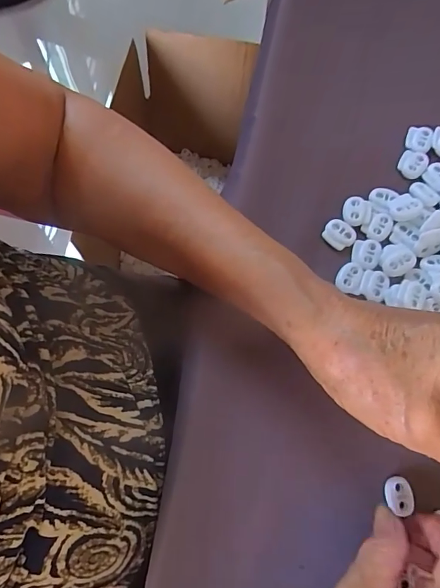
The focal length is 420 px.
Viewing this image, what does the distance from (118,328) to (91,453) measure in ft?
0.316

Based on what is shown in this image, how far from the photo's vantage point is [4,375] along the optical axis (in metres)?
0.188

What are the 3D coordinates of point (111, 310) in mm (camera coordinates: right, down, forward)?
(-81, 13, 311)

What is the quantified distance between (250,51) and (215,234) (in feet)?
1.792

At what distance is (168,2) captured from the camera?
4.714 feet

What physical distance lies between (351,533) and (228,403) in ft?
0.347

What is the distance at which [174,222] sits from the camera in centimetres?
24.1

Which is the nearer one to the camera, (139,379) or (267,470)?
(267,470)

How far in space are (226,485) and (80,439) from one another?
0.315 feet

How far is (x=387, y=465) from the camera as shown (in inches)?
10.03

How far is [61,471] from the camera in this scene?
0.225 meters

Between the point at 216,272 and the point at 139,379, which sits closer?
the point at 216,272

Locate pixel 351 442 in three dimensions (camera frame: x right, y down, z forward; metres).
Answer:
(0.083, 0.094, 0.262)

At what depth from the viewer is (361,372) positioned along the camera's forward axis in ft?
0.608

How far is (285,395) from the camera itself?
0.898 ft

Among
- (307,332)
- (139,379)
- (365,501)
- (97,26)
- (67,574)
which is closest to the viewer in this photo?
(307,332)

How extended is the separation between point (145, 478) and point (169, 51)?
0.659 meters

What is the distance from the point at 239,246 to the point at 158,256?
0.065 m

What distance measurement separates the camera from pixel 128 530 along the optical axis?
0.250 m

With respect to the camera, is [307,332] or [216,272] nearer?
[307,332]

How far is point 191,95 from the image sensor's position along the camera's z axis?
29.42 inches

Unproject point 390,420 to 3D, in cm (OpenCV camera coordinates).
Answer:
(7.4, 5.6, 18.3)

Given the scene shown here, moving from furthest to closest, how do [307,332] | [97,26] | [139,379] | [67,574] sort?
[97,26] > [139,379] > [67,574] > [307,332]
